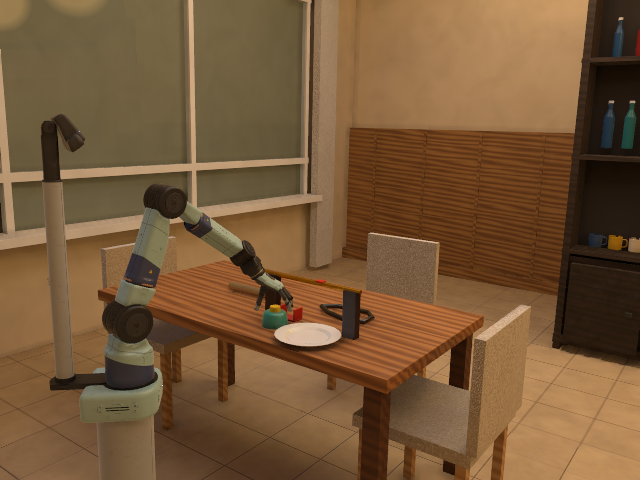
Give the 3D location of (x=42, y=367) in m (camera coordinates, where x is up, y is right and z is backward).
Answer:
(-0.822, -1.789, -3.760)

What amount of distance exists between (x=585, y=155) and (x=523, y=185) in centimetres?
176.6

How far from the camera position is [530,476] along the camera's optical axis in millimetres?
2700

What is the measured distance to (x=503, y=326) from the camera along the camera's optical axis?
203.2 centimetres

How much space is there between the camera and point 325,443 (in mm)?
2940

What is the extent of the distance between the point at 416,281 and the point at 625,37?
221.2cm

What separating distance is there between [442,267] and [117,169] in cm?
356.1

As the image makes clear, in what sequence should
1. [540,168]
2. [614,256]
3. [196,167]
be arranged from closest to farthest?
[614,256], [196,167], [540,168]

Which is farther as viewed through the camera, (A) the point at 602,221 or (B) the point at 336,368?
(A) the point at 602,221

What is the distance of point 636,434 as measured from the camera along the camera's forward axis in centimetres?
309.6

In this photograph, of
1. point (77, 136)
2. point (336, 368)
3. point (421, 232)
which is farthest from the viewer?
point (421, 232)

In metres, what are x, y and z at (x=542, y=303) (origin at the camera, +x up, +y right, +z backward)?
(-0.587, 2.057, -5.392)

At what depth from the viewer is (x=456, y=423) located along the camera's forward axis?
2203 millimetres

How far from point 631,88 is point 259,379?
314.6 centimetres

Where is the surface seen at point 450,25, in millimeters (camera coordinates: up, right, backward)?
(2214, 1347, -6020)

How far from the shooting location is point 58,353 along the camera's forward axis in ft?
5.686

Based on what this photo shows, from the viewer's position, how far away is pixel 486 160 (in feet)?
19.416

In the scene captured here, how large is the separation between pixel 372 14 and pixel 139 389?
575.0cm

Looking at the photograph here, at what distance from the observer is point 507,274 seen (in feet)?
19.510

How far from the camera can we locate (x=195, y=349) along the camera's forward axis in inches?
162.01

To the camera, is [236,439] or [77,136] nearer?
[77,136]

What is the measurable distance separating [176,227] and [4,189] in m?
1.501

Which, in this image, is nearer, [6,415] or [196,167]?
[6,415]
